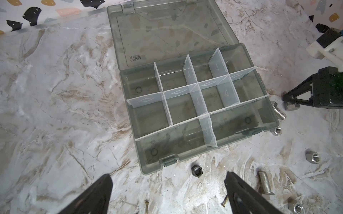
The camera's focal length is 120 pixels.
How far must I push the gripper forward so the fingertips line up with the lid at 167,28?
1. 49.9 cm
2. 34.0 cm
2
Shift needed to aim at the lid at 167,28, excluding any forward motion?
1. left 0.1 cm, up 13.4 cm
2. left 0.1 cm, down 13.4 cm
1
